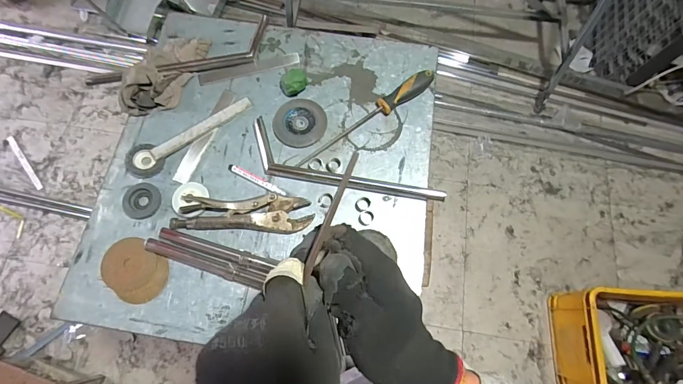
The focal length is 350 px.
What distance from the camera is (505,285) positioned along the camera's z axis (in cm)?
141.5

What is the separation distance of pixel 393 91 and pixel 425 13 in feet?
4.972

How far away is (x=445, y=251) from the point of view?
1.454 meters

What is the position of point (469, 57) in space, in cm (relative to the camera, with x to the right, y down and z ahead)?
(64.1, -67.3, 176.0)

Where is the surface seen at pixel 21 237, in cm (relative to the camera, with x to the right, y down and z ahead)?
(-135.0, 19.2, 148.4)

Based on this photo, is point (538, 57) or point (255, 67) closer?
point (255, 67)

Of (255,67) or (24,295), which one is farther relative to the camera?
(24,295)

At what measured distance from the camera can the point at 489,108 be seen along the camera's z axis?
1.686 metres

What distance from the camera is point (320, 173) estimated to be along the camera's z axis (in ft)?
2.007

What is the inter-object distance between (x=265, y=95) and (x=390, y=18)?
1.487 m

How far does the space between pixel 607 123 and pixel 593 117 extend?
0.105 metres

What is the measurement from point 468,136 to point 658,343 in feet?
3.408

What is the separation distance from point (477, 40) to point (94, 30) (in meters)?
2.038

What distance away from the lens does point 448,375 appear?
0.275 meters

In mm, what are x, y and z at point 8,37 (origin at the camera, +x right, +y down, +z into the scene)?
(-1782, -827, 1883)

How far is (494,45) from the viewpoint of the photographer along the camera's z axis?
192.1 cm

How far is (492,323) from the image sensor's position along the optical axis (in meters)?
1.373

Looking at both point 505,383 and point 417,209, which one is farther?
point 417,209

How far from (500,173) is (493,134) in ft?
0.624

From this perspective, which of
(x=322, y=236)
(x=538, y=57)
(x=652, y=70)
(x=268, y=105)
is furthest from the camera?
(x=538, y=57)

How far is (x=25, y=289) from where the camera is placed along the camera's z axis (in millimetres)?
1413

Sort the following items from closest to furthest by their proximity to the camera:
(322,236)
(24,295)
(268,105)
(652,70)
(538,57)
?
(322,236) → (268,105) → (24,295) → (652,70) → (538,57)

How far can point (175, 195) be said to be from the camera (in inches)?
23.25
